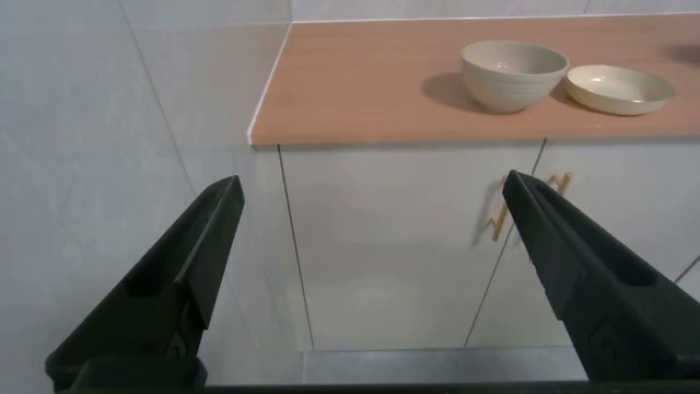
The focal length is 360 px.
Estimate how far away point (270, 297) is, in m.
0.59
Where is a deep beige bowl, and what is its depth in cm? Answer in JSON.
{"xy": [512, 74], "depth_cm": 44.9}
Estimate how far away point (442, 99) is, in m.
0.55
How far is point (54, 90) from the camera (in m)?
0.16
